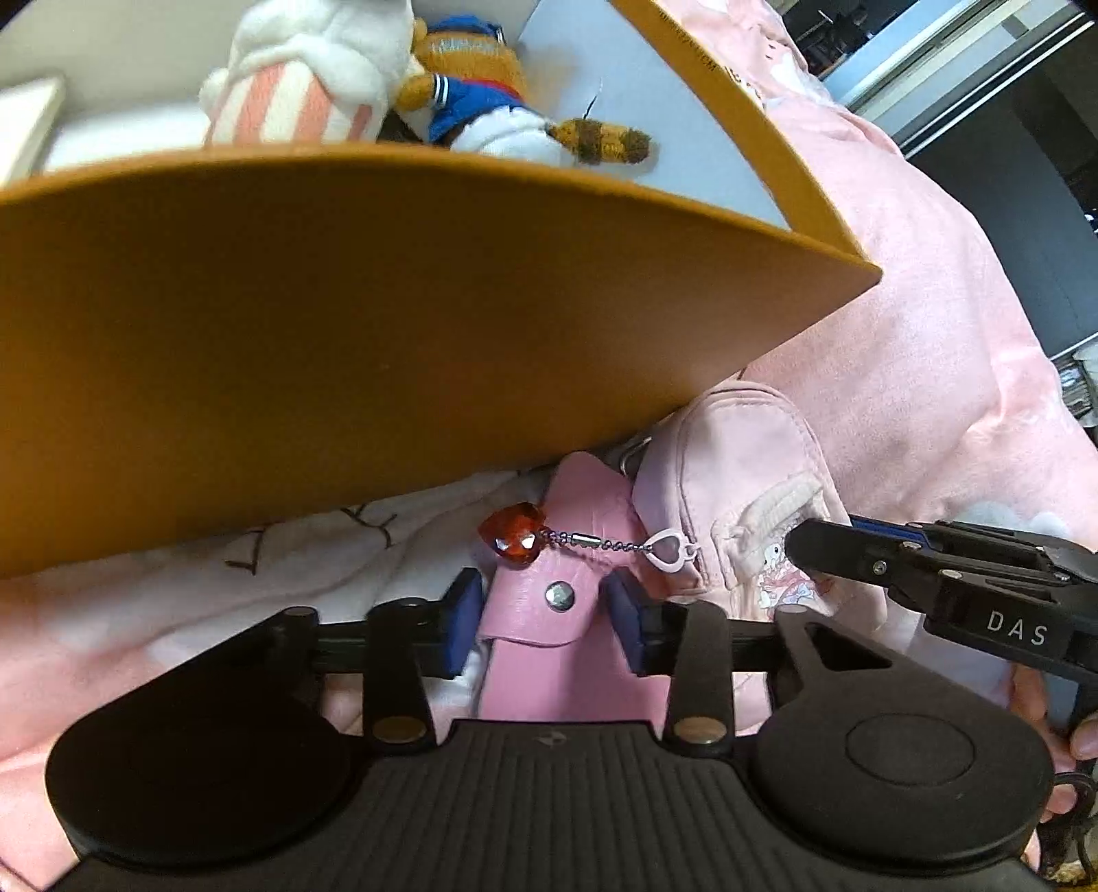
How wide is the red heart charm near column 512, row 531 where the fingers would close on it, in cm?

I'd say 1.8 cm.

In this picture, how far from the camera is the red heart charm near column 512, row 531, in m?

Its depth is about 0.139 m.

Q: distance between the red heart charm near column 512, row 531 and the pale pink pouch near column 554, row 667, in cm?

3.9 cm

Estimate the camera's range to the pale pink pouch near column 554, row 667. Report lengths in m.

About 0.130 m from the camera.

